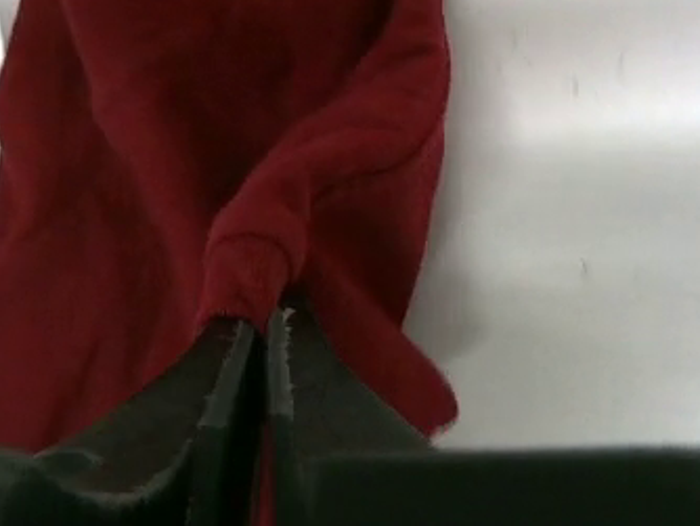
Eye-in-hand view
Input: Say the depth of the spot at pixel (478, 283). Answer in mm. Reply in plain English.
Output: The distance between the lens and the spot at pixel (478, 283) is 217 mm.
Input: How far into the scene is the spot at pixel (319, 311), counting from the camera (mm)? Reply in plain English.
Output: The spot at pixel (319, 311) appears at a camera distance of 162 mm.
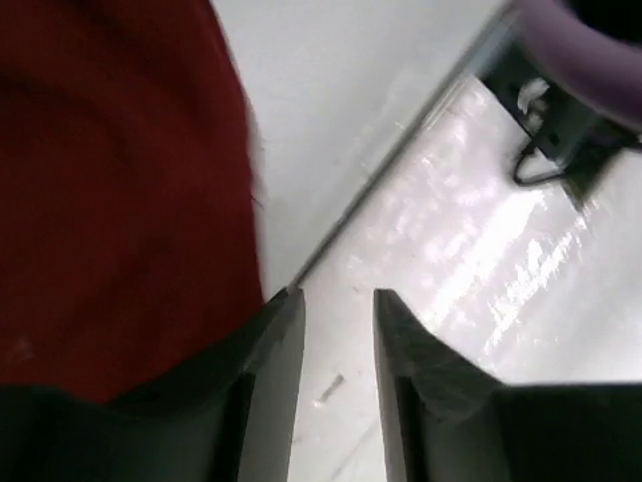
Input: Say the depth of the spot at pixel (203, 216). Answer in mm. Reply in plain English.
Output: The distance between the lens and the spot at pixel (203, 216) is 221 mm.
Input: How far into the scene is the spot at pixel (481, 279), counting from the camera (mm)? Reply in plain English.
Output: The spot at pixel (481, 279) appears at a camera distance of 297 mm.
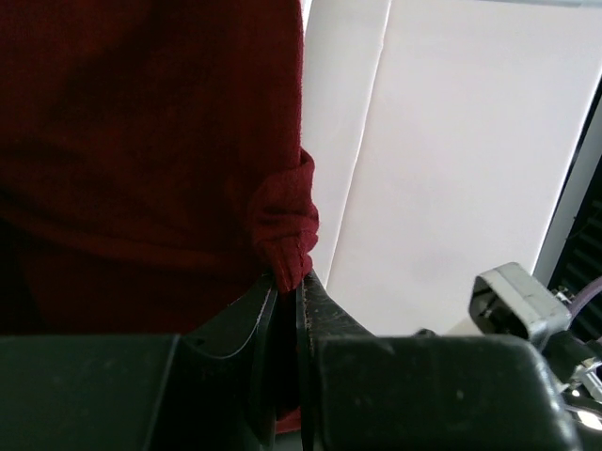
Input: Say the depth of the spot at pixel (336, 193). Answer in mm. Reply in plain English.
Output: The distance between the lens and the spot at pixel (336, 193) is 777 mm.
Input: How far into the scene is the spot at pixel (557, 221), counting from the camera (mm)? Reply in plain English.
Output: The spot at pixel (557, 221) appears at a camera distance of 3355 mm.
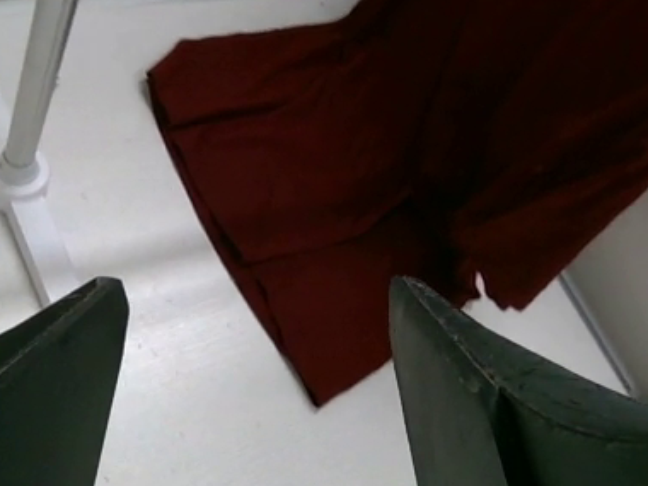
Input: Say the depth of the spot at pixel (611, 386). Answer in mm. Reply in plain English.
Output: The distance between the lens and the spot at pixel (611, 386) is 806 mm.
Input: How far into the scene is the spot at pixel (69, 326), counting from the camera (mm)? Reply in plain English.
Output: The spot at pixel (69, 326) appears at a camera distance of 110 mm.
